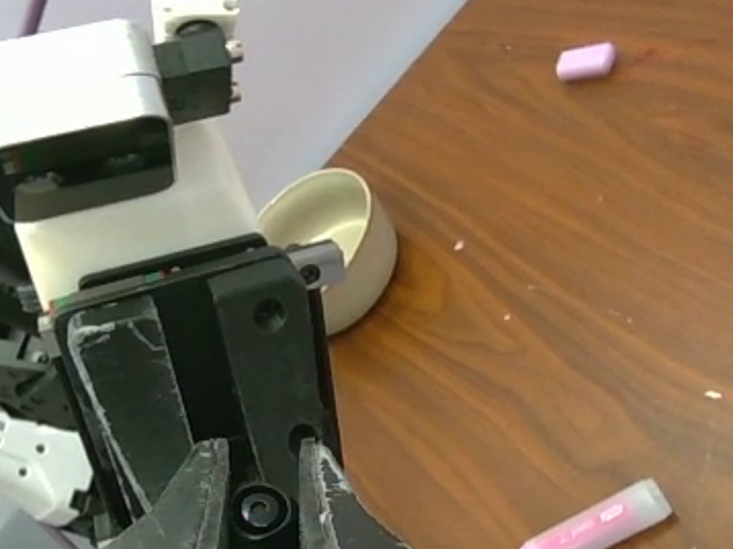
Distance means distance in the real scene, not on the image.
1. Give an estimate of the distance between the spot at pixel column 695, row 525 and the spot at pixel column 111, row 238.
The distance is about 14.0 in.
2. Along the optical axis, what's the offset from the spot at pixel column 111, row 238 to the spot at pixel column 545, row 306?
The spot at pixel column 545, row 306 is 14.4 in farther back.
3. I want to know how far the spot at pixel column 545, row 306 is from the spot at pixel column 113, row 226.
Straight line: 16.1 in.
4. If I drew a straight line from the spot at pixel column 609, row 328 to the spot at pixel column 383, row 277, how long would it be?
My estimate is 7.3 in.
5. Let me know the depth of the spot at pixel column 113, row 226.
About 7.6 in from the camera.
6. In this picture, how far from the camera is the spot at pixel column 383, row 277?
Estimated at 25.3 in.
